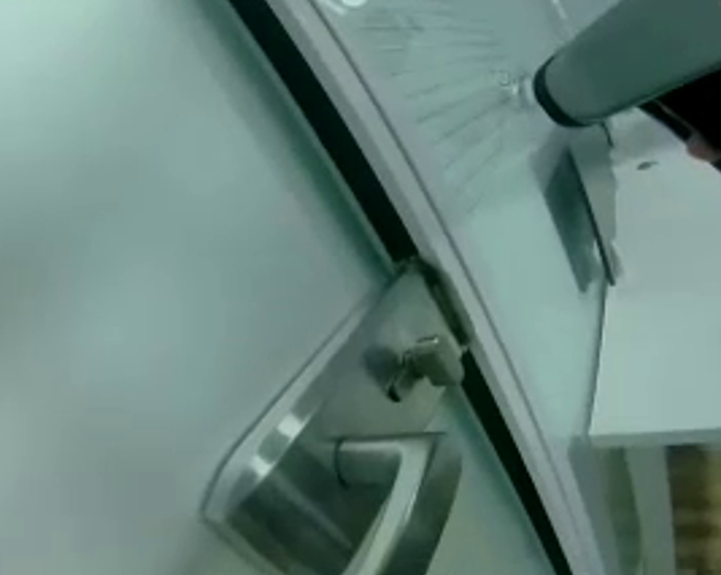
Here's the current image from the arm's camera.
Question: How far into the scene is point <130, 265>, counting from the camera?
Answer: 13.6 cm or so.

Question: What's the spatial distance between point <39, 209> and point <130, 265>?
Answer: Looks like 3.7 cm.

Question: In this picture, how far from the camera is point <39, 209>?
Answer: Roughly 11.7 cm from the viewpoint.

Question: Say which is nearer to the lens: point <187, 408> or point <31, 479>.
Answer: I'd say point <31, 479>.

